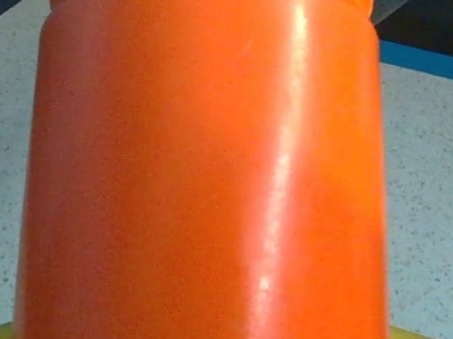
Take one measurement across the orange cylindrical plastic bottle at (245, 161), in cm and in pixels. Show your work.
Real size ≈ 4.6 cm
Edge pixels: (29, 161), (382, 161)
Size in the image = 382 − 29 = 353 px
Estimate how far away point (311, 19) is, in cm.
6.0
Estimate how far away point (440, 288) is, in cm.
37.1
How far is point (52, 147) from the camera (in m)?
0.063
